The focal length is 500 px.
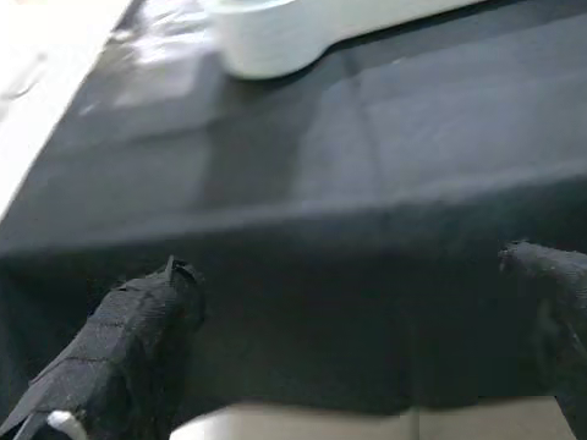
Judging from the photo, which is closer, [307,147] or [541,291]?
[541,291]

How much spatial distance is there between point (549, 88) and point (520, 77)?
0.02 metres

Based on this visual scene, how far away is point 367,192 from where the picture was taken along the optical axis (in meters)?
0.23

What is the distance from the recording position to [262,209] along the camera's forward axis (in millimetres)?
233

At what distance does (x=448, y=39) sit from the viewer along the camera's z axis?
0.30 meters

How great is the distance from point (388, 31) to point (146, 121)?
167mm

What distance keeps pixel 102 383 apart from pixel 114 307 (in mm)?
19

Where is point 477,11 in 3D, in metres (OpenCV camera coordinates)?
(0.122, -0.138, 0.319)

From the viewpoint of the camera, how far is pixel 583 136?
0.22 metres

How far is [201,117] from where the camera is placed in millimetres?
302

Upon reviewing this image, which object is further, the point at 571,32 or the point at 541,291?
the point at 571,32

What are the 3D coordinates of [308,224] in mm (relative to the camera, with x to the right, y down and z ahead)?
(7, 2, 225)

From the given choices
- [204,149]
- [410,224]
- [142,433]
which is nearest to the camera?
[142,433]

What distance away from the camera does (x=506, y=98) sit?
0.823 ft

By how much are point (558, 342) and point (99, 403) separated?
7.1cm

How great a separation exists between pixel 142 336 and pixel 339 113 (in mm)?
218

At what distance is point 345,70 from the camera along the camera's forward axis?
305 millimetres

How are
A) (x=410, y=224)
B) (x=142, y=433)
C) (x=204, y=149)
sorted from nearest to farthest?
(x=142, y=433) < (x=410, y=224) < (x=204, y=149)

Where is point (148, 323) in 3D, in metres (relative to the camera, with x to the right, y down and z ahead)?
(-0.023, 0.017, 0.081)

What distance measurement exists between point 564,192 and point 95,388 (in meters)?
0.20

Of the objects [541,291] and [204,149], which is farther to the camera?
[204,149]

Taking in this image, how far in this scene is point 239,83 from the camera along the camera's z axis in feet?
1.05

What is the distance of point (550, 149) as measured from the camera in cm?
21.6
